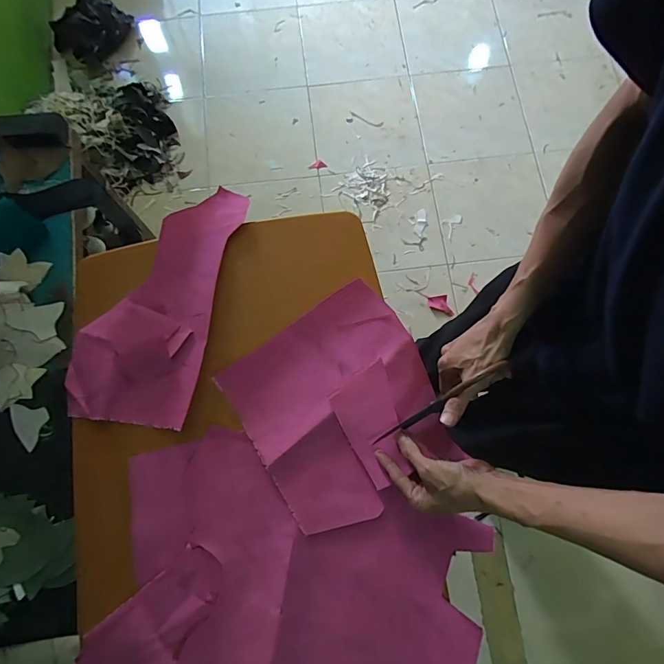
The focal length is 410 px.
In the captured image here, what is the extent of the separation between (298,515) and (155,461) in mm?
219

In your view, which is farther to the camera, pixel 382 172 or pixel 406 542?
pixel 382 172

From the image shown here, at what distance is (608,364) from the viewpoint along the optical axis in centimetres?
40.9

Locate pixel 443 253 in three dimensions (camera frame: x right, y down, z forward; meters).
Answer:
(0.395, -0.279, 1.459)

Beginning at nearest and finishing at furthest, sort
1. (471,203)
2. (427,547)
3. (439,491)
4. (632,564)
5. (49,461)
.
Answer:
(632,564) < (439,491) < (427,547) < (49,461) < (471,203)

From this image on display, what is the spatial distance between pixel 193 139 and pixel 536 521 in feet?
5.572

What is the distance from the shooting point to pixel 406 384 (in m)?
0.604

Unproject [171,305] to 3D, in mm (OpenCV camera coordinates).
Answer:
(-249, -40, 644)

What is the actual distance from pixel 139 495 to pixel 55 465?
0.630ft

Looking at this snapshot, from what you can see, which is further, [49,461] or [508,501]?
[49,461]

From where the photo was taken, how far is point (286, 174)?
1550 millimetres

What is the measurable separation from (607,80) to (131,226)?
1.892 m

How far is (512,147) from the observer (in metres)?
1.587

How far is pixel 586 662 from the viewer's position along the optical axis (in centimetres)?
116.8

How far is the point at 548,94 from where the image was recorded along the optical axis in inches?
64.48

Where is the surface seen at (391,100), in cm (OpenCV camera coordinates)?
(23.0, -90.2, 161.3)

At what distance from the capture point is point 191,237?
68.5cm

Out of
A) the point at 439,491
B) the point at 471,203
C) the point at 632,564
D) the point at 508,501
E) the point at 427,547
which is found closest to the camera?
the point at 632,564

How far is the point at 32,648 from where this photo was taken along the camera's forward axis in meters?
0.597

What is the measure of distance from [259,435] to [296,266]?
0.267m

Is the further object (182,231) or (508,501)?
(182,231)

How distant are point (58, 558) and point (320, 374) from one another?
0.493m

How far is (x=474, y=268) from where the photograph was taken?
1445 mm
